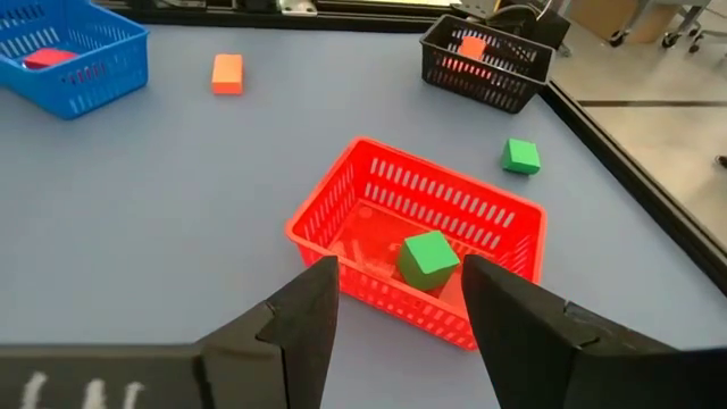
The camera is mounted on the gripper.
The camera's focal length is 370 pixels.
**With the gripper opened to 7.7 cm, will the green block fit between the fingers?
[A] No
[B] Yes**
B

